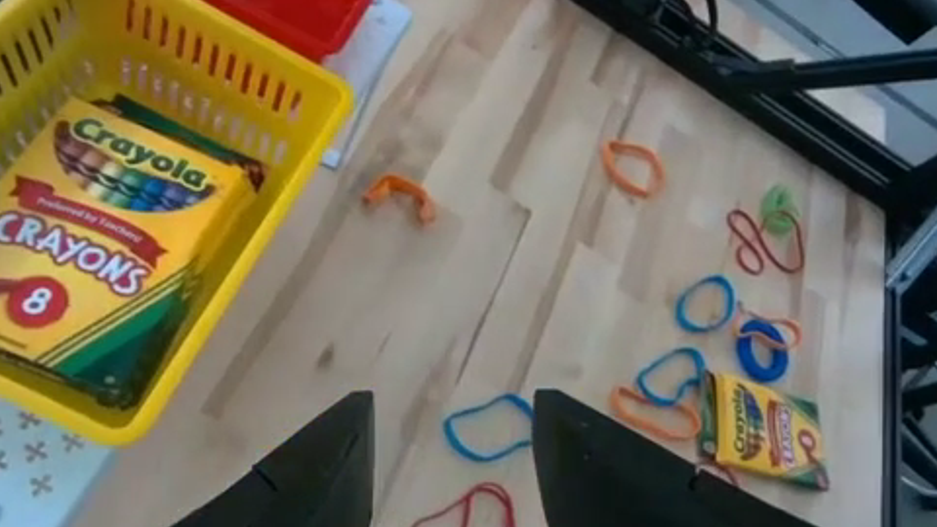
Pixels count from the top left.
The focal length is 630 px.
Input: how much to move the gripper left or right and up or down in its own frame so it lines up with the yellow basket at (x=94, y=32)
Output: left 0.129 m and up 0.071 m
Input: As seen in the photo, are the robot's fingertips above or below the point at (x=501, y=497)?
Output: above
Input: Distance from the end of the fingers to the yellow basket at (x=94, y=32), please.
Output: 0.222 m
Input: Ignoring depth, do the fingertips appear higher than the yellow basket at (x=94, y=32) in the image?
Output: no
